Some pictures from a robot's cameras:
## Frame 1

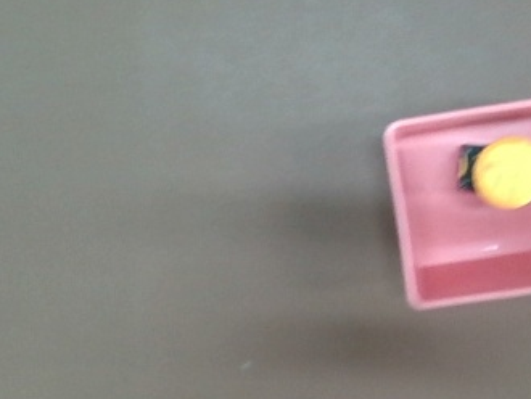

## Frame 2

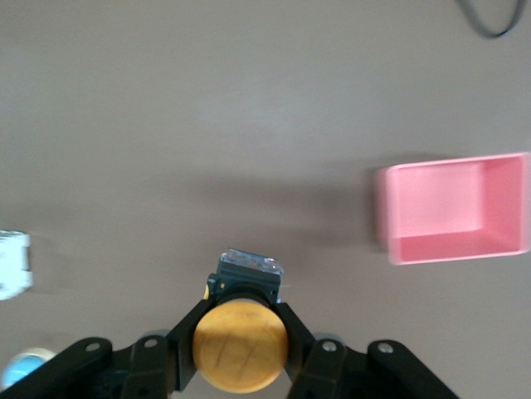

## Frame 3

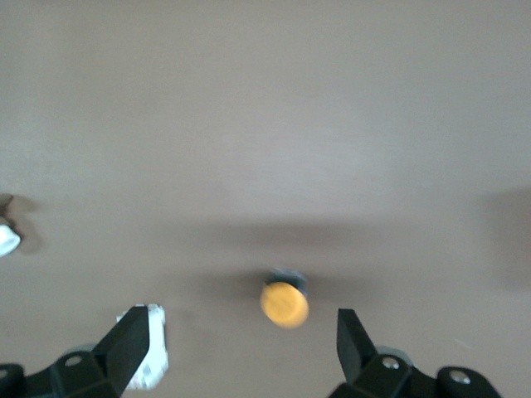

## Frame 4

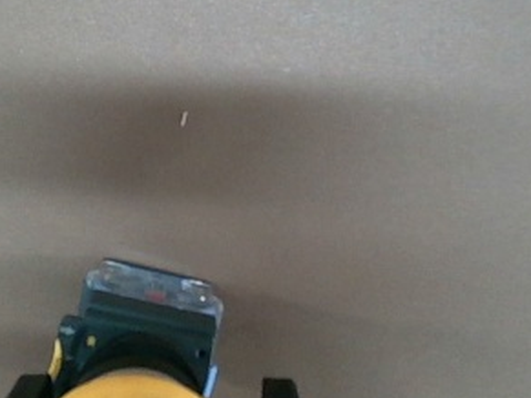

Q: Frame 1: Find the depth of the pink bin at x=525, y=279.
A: Roughly 36.3 centimeters.
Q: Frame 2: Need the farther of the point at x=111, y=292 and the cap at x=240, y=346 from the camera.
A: The point at x=111, y=292.
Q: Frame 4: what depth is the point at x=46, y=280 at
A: Roughly 20.2 centimeters.
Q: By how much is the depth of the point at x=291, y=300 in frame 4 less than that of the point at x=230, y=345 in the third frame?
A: 18.2 centimeters.
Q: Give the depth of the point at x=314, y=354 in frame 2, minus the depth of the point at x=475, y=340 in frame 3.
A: -24.9 centimeters.
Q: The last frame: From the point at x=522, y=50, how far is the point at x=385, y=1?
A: Roughly 4.0 centimeters.
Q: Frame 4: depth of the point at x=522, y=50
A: Roughly 19.6 centimeters.
